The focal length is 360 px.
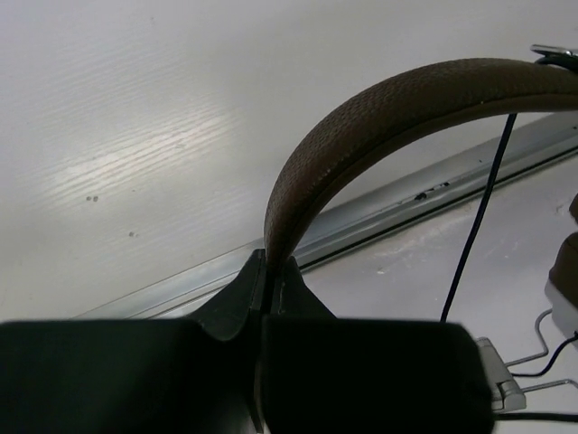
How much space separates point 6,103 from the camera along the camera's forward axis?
0.843 feet

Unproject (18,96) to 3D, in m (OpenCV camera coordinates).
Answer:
(-0.198, -0.091, 0.257)

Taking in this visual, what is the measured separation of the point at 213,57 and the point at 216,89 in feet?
0.078

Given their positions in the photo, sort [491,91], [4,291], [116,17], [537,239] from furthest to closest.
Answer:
1. [537,239]
2. [4,291]
3. [116,17]
4. [491,91]

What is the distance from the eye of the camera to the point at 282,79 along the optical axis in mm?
277

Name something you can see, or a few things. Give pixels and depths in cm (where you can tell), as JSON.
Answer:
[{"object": "thin black cable", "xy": [480, 208]}, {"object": "metal rail", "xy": [379, 213], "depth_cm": 31.1}]

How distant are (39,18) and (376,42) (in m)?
0.248

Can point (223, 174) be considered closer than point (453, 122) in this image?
No

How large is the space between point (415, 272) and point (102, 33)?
0.315 meters

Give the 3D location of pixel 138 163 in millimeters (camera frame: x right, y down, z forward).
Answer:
(-117, -44, 276)

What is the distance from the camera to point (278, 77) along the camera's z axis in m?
0.276

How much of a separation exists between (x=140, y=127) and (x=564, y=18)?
0.359 m

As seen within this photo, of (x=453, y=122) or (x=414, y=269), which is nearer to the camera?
(x=453, y=122)

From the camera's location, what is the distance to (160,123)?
0.892ft

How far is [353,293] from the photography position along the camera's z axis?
1.026 feet

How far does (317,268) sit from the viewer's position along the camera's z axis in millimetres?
308

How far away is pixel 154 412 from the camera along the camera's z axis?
3.1 centimetres

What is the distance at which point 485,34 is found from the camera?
0.950ft
